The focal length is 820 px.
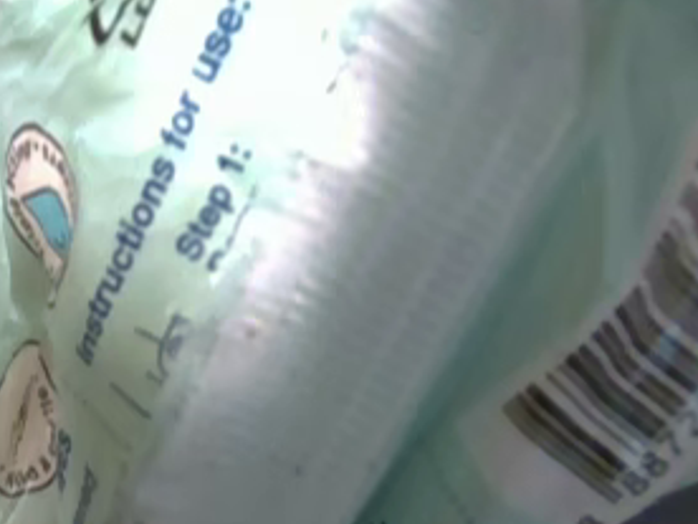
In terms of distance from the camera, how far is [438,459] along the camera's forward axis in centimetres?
6.6

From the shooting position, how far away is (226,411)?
0.06 metres

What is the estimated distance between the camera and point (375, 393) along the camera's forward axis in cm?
6.1

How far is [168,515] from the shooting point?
0.06 meters

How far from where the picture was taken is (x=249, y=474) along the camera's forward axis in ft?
0.20

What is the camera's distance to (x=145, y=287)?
0.201ft

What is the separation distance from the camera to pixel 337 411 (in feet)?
0.20

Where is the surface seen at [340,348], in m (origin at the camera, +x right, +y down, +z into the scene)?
(-0.001, 0.006, 0.060)

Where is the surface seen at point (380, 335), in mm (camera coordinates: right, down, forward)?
(2, 5, 61)

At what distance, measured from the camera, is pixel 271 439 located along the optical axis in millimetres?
60

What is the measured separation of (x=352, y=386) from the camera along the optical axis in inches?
2.39

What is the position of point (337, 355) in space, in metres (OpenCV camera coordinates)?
(-0.001, 0.007, 0.060)
